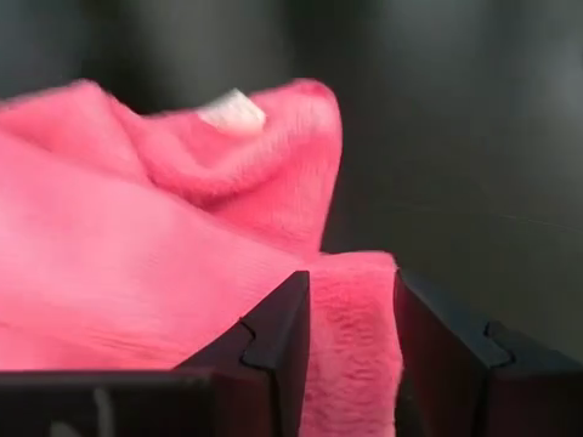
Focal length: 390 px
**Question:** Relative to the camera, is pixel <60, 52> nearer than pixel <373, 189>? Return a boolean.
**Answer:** false

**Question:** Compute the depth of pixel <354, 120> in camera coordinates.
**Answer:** around 0.191 m

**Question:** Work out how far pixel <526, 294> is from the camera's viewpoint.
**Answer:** around 0.147 m

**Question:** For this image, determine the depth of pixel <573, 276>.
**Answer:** around 0.149 m

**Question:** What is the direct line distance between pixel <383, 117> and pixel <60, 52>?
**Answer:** around 0.179 m

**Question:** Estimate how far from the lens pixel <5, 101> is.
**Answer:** around 0.209 m

